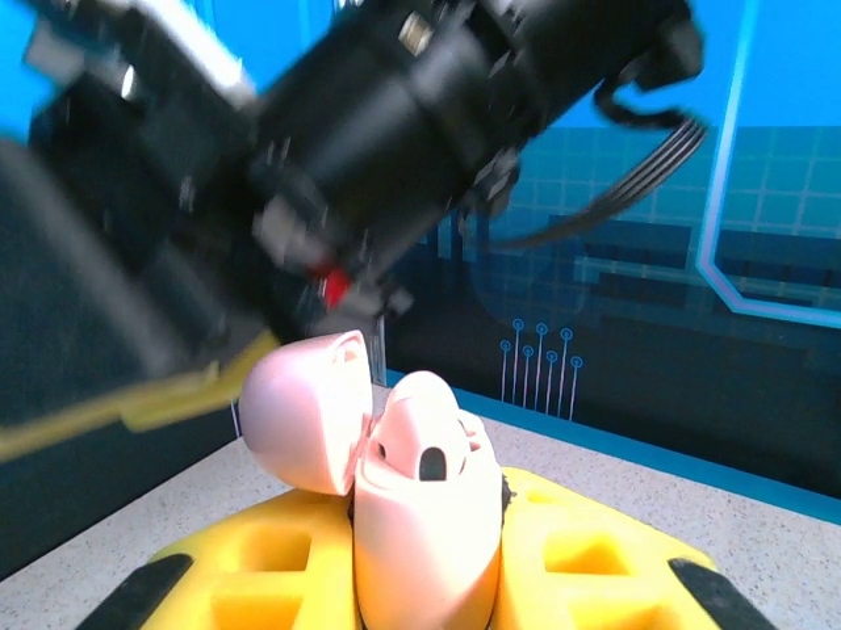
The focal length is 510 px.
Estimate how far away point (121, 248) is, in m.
0.09
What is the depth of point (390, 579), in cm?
6.6
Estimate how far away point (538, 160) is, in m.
0.67
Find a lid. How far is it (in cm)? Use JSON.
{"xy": [308, 397], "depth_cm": 7.4}
